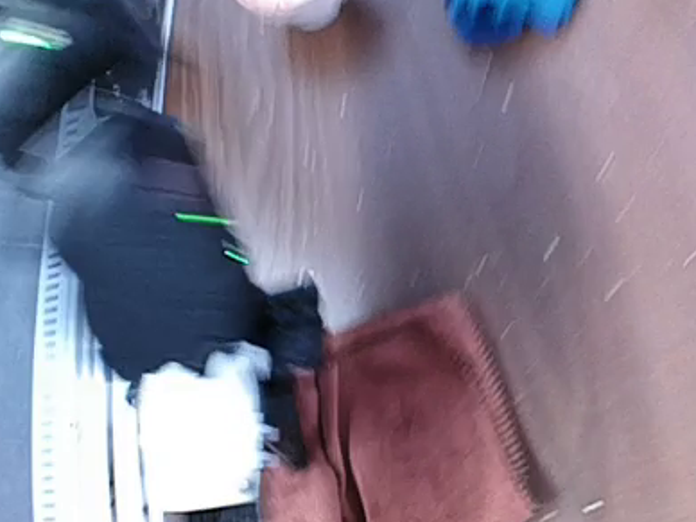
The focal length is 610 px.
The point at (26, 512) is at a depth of 409 mm.
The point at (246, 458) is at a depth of 229 mm.
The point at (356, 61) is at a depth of 482 mm.
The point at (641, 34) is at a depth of 416 mm.
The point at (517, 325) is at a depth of 361 mm.
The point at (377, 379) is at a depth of 372 mm.
